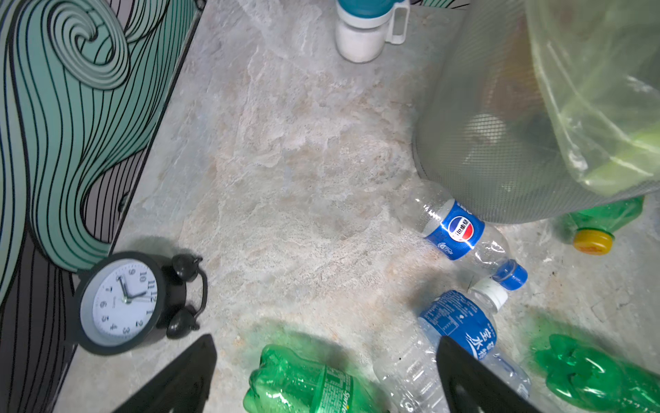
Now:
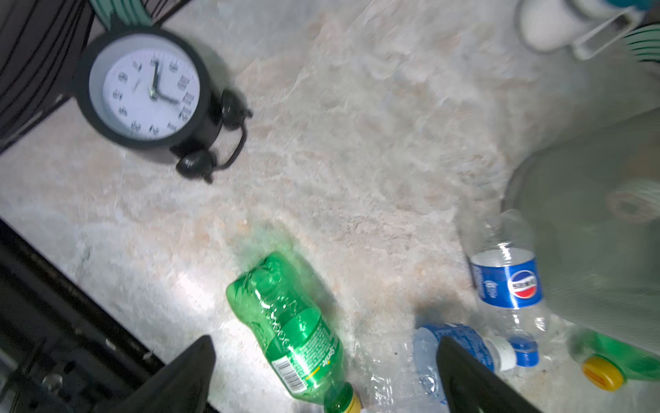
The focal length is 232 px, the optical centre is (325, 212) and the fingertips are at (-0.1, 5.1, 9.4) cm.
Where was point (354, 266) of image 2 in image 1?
[338, 308]
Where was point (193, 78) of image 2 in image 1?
[147, 269]
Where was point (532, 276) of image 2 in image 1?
[461, 218]
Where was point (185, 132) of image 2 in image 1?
[159, 308]
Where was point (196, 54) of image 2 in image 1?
[140, 253]
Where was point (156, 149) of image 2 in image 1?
[148, 334]
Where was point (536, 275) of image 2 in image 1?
[463, 215]
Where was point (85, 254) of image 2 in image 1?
out of view
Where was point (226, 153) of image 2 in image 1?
[198, 297]
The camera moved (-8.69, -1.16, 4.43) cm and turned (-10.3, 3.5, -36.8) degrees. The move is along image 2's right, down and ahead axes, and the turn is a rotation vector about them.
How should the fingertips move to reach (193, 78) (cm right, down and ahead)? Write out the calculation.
Same point in image 1: (147, 269)
Lens distortion: small
Without the rotation = (147, 269) rotated by (10.3, -3.5, 36.8) degrees = (135, 101)
Parallax in x = 135 − 193 = -58 px
Pixels from centre = 135 − 325 = -190 px
Depth = (focal length × move right − pixels from centre × move ahead) ÷ parallax = (232 × (-8.69) − (-190) × 4.43) ÷ (-58) = (-2016.08 − (-841.7)) ÷ (-58) = -1174.38 ÷ (-58) = 20.2 cm
Right of the camera ≈ -11.4 cm
Down from the camera ≈ -10.9 cm
Offset = (right, down, depth) − fingertips = (-11.4, -10.9, 20.2) − (-0.1, 5.1, 9.4) = (-11.3, -16.0, 10.8) cm
Between the fingers? no
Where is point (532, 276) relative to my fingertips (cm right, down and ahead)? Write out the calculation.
Same point in image 1: (461, 218)
Lens distortion: small
Without the rotation = (461, 218) rotated by (10.3, -3.5, 36.8) degrees = (425, 252)
Parallax in x = 425 − 532 = -107 px
Pixels from centre = 425 − 325 = 100 px
Depth = (focal length × move right − pixels from centre × move ahead) ÷ parallax = (232 × (-8.69) − 100 × 4.43) ÷ (-107) = (-2016.08 − 443) ÷ (-107) = -2459.08 ÷ (-107) = 23.0 cm
Right of the camera ≈ 20.6 cm
Down from the camera ≈ 5.9 cm
Offset = (right, down, depth) − fingertips = (20.6, 5.9, 23.0) − (-0.1, 5.1, 9.4) = (20.7, 0.8, 13.6) cm
Between the fingers? no
